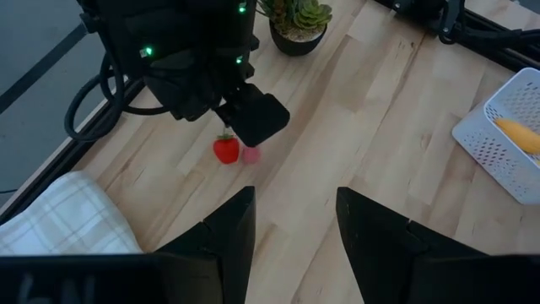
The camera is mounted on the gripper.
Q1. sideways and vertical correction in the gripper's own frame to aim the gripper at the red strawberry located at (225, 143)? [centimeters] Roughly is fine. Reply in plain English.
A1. It's 8 centimetres left and 7 centimetres down.

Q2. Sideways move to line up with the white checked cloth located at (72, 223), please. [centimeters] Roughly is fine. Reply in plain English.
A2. Around 26 centimetres left.

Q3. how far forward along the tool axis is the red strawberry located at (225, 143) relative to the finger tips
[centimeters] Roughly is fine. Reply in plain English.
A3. About 30 centimetres along the axis.

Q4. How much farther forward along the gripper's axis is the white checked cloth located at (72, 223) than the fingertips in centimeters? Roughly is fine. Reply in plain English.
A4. The white checked cloth located at (72, 223): 19 centimetres.

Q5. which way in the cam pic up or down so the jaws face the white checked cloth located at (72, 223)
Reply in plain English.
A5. That's a move down.

